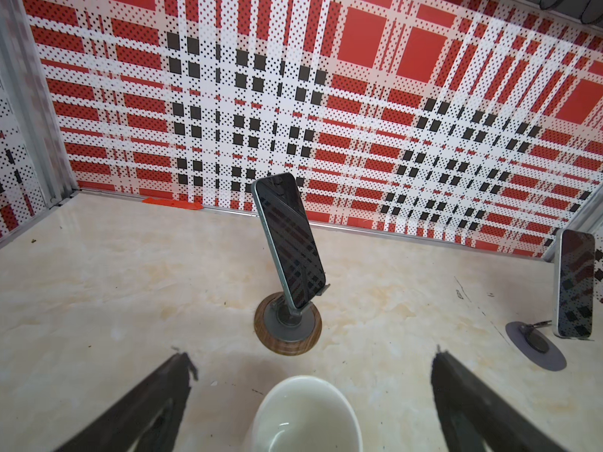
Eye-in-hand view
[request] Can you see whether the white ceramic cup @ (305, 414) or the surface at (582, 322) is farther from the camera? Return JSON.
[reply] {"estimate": "surface at (582, 322)"}
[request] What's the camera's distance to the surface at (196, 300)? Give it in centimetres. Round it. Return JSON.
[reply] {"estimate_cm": 36}
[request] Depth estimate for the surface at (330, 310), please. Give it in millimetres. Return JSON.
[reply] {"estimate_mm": 388}
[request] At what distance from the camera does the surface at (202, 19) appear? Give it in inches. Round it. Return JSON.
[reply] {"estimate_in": 16}
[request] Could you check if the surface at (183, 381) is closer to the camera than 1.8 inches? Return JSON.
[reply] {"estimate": false}
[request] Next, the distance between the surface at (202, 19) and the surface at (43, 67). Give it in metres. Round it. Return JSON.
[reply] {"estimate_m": 0.28}
